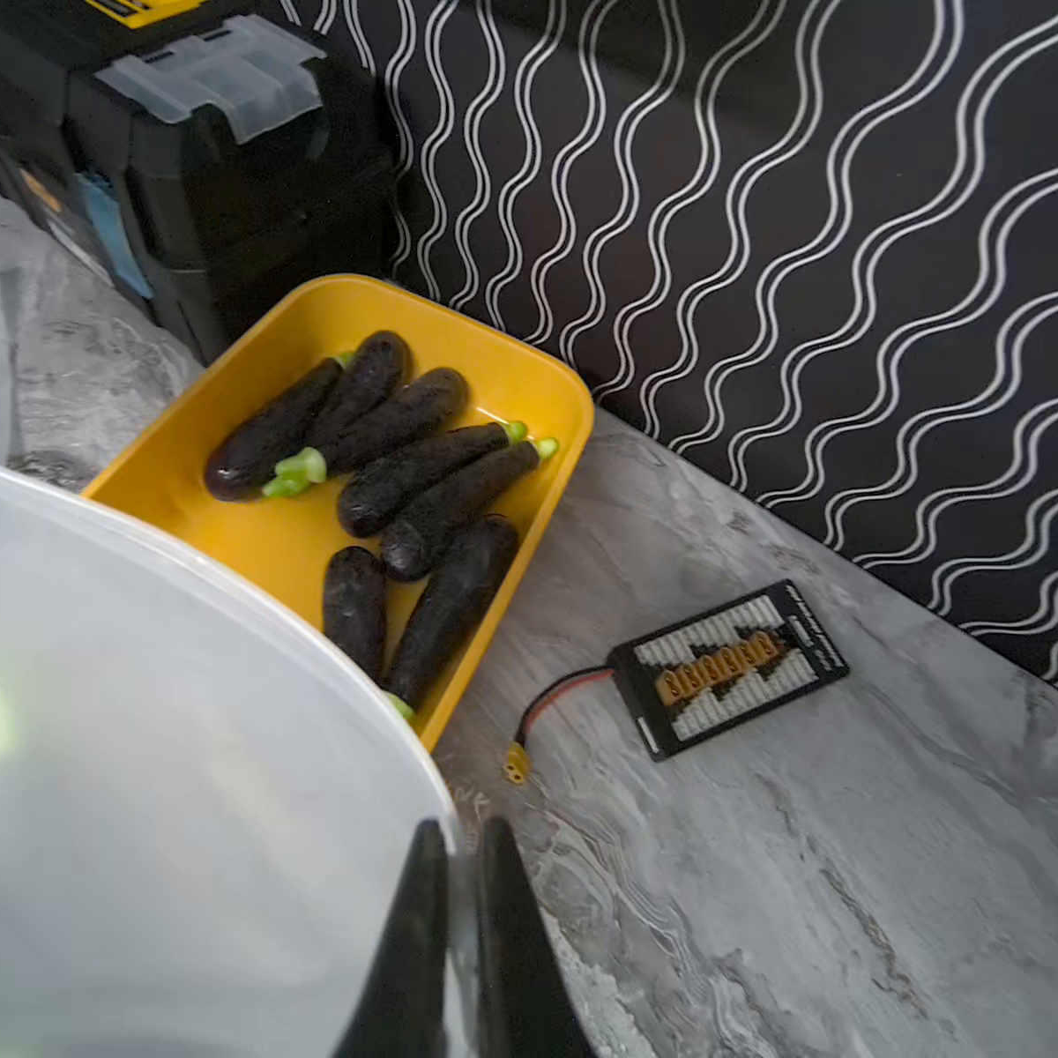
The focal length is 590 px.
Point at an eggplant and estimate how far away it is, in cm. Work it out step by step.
Location: (274, 431)
Edges: (212, 494), (340, 363)
Size in the image = sqrt((340 - 212)^2 + (494 - 363)^2) = 183 px
Actual size: about 13.5 cm
Depth = focal length * actual size / size in the image = 590 * 13.5 / 183 = 43.5 cm
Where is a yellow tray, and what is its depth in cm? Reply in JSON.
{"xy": [274, 541], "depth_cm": 41.9}
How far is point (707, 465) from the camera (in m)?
0.49
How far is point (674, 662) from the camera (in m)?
0.38
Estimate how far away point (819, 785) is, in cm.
36.4
